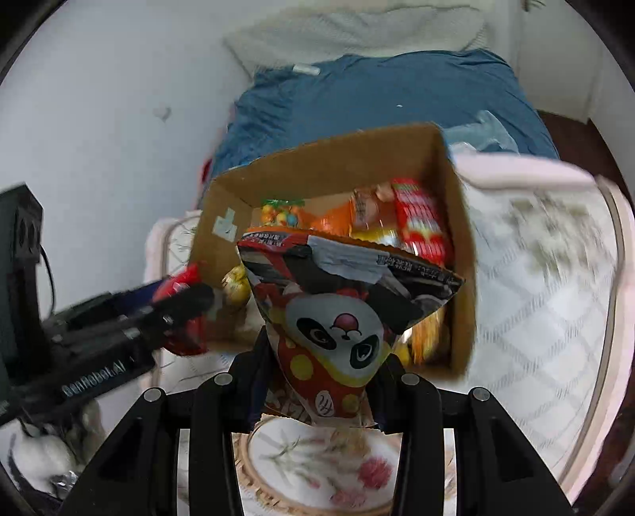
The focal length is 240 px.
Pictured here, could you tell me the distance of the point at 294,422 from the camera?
286 millimetres

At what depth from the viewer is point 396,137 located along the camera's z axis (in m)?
0.233

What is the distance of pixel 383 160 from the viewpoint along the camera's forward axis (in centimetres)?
27.2

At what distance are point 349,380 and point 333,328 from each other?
0.023m

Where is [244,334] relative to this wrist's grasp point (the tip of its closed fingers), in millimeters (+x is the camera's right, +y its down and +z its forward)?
(-102, 56, 197)

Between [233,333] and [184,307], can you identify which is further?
[233,333]

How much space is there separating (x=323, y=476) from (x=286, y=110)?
4.180 feet

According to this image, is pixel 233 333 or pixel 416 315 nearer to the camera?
pixel 416 315

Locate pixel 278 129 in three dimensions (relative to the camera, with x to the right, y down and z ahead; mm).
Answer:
(-169, -616, 963)

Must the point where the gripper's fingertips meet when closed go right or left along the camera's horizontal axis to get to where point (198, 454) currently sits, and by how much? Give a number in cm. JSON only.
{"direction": "left", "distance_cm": 3.2}

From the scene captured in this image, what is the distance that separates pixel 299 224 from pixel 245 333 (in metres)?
0.168

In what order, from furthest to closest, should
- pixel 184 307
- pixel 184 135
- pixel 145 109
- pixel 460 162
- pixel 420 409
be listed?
pixel 184 135
pixel 145 109
pixel 460 162
pixel 184 307
pixel 420 409

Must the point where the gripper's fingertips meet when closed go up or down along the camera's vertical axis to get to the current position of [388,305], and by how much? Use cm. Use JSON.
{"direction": "up", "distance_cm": 2.6}

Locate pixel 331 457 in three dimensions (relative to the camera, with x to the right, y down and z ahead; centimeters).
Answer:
(1.9, 24.3, 24.7)

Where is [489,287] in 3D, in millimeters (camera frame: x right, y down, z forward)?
(186, 21, 216)

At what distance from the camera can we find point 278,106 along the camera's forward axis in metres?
1.004

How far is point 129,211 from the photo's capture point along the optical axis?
669 millimetres

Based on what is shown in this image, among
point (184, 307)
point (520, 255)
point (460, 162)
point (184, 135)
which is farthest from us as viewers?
point (184, 135)

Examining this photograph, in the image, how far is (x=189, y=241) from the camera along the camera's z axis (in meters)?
0.425

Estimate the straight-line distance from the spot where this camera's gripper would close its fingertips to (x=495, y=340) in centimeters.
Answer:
21.1

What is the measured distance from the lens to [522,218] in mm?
206

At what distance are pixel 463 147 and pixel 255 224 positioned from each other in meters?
0.502

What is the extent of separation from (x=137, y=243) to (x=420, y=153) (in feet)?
2.944

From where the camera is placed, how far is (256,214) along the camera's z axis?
40.1cm

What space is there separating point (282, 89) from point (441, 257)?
1.282m

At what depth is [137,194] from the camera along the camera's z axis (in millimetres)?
691

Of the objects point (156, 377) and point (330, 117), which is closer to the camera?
point (156, 377)
